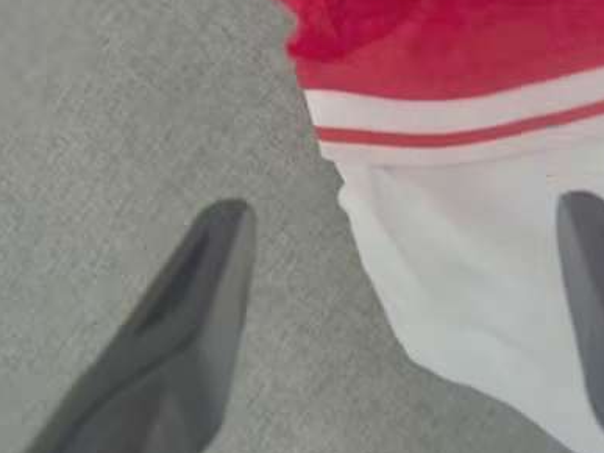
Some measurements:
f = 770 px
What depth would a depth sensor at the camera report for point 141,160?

Around 25.0 centimeters

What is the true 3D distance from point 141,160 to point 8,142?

Around 5.3 centimeters

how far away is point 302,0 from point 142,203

Around 8.7 centimeters

